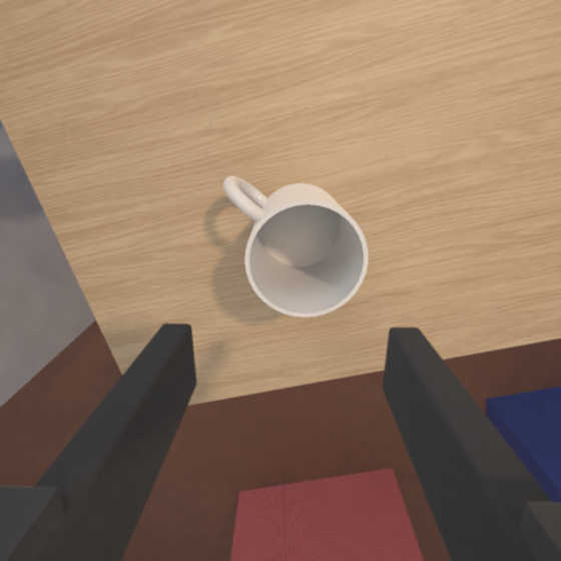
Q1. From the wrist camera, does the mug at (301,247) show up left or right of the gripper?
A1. right

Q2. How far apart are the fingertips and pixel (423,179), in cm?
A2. 27.0 cm

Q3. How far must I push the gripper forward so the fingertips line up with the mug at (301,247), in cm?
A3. 23.2 cm

